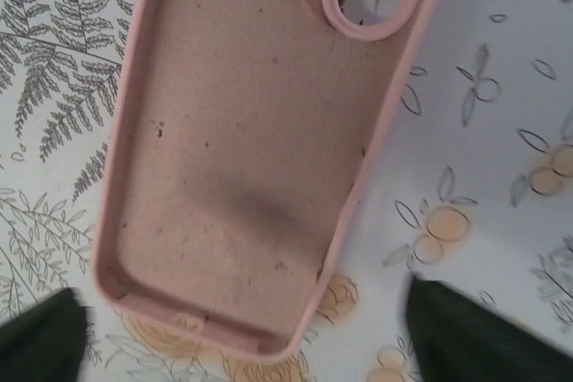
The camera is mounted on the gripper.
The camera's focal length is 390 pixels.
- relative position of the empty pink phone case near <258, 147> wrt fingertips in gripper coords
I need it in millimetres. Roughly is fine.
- 1mm to the right, 24mm up, 44mm forward.
